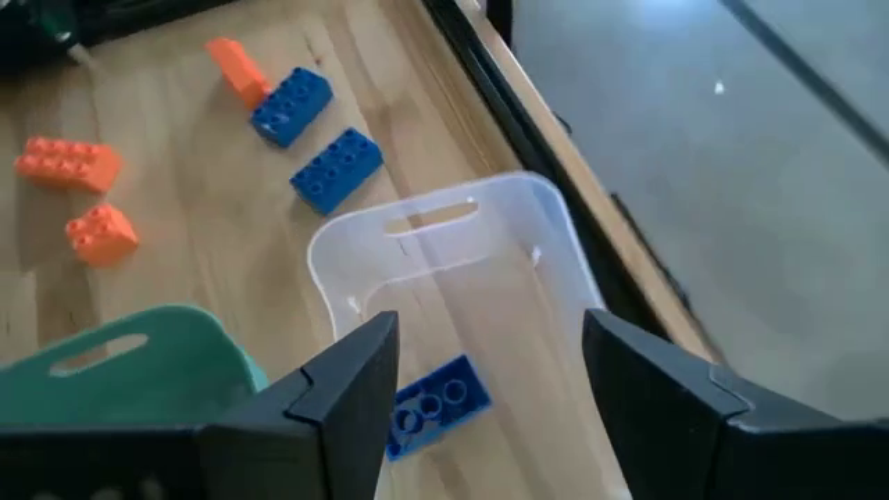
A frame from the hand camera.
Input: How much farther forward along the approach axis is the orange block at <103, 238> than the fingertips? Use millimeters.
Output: 202 mm
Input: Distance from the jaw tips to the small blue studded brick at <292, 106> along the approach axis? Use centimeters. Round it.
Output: 28 cm
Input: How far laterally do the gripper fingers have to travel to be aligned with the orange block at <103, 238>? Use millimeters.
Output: 258 mm to the left
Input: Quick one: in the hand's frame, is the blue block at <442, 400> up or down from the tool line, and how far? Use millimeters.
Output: 115 mm down
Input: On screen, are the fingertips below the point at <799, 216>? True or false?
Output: True
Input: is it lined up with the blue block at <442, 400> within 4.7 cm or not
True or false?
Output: False
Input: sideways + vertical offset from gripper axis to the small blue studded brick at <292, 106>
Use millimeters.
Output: 137 mm to the left and 39 mm up
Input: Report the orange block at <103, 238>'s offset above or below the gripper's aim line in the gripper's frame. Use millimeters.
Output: 46 mm down
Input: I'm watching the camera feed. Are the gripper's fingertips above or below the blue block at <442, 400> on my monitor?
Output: Above
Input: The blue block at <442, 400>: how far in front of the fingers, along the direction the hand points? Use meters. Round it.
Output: 0.12 m
